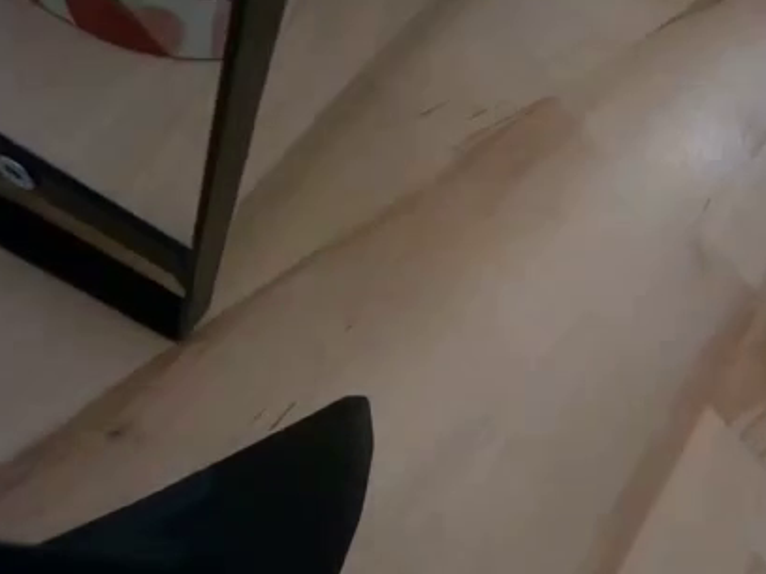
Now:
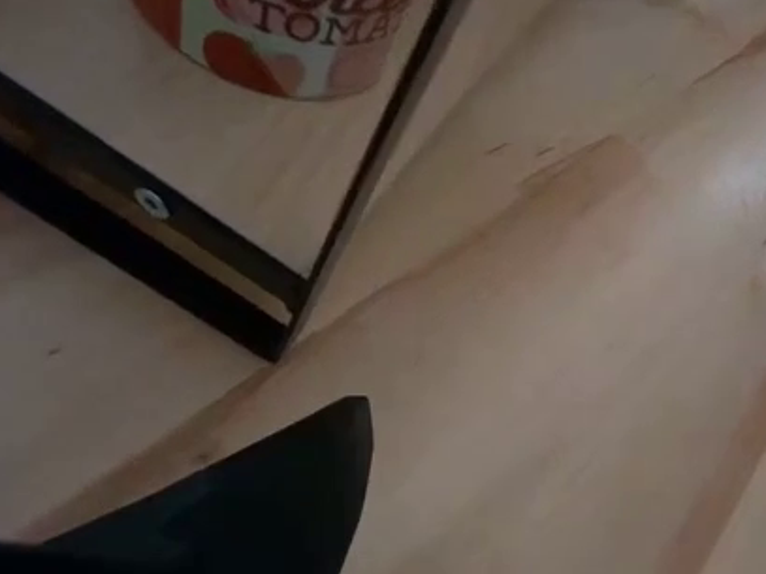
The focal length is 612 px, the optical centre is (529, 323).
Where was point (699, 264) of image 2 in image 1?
[638, 227]
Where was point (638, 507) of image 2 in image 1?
[579, 470]
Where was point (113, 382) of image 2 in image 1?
[5, 366]
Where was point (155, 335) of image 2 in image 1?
[51, 315]
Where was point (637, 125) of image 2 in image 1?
[572, 87]
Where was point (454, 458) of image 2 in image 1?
[385, 429]
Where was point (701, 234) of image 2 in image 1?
[640, 196]
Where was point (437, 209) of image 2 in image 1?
[361, 177]
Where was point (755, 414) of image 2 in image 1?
[697, 374]
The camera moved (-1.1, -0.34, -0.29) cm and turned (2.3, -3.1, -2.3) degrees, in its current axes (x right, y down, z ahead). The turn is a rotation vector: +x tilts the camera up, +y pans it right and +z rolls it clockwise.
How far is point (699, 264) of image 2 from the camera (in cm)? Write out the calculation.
Match in image 1: (638, 227)
Lens distortion: small
With the camera's turn undone = (638, 227) rotated by (-2.3, 3.1, 2.3) degrees = (675, 256)
Shift in x = 675 - 699 = -24 px
Pixels from centre = 675 - 529 = 146 px
Depth = (focal length · move right - pixels from centre · move ahead) / shift = (612 · (-1.1) - 146 · (-0.29)) / (-24) = (-673.2 - (-42.34)) / (-24) = -630.86 / (-24) = 26.3 cm
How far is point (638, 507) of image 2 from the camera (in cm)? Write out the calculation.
Match in image 1: (579, 470)
Lens distortion: small
With the camera's turn undone = (579, 470) rotated by (-2.3, 3.1, 2.3) degrees = (607, 500)
Shift in x = 607 - 638 = -31 px
Pixels from centre = 607 - 529 = 78 px
Depth = (focal length · move right - pixels from centre · move ahead) / shift = (612 · (-1.1) - 78 · (-0.29)) / (-31) = (-673.2 - (-22.62)) / (-31) = -650.58 / (-31) = 21.0 cm
